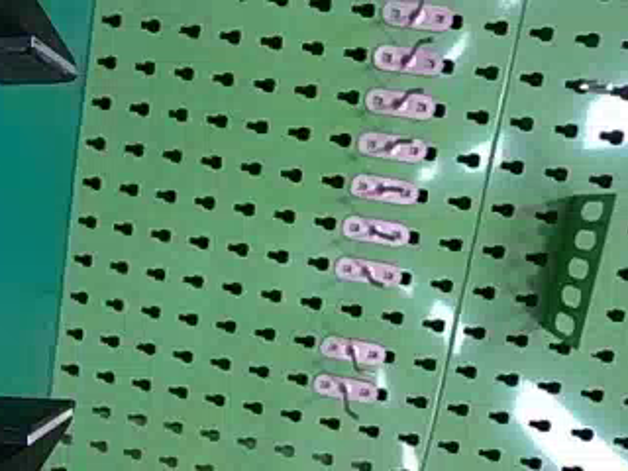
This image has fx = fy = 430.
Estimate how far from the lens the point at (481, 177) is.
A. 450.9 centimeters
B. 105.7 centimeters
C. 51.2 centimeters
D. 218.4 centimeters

C.

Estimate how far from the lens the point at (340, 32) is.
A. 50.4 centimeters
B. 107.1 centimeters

A.

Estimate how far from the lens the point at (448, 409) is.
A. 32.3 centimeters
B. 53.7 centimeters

B.

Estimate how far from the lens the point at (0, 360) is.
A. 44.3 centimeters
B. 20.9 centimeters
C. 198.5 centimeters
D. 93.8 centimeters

A.

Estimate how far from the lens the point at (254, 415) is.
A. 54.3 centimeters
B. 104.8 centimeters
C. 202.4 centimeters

A.

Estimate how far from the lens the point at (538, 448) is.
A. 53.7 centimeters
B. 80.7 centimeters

A.

